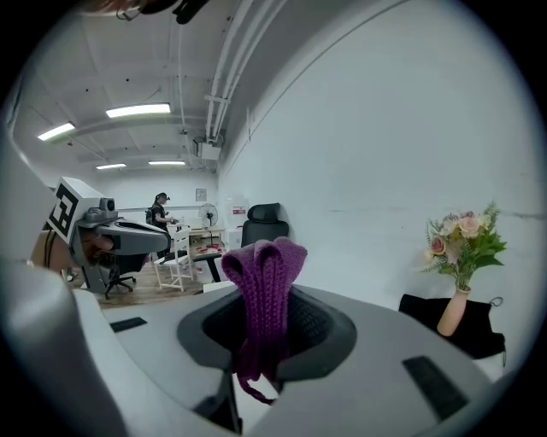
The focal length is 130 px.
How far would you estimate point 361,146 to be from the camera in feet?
1.432

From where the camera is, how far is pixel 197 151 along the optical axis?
2852mm

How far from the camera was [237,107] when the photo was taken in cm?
195.5

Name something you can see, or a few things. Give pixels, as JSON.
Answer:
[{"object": "folded cloth", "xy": [263, 285]}]

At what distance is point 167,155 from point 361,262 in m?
5.239

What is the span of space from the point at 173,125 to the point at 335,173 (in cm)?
365.6

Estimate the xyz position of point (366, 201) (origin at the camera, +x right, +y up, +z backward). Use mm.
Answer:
(380, 70, -453)

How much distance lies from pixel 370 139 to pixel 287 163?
0.575 meters

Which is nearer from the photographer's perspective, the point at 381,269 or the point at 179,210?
the point at 381,269

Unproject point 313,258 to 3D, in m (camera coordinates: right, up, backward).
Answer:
(0.245, -0.235, -0.737)

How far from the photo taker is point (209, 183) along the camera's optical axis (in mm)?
4133

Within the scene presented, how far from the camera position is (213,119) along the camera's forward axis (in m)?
1.847

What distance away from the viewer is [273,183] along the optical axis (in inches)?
42.38

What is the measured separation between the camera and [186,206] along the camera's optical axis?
3951mm

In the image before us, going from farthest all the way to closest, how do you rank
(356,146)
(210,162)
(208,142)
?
1. (210,162)
2. (208,142)
3. (356,146)

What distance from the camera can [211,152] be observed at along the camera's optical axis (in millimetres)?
2923

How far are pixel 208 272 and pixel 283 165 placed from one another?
1870mm

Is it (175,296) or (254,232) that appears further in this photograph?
(175,296)
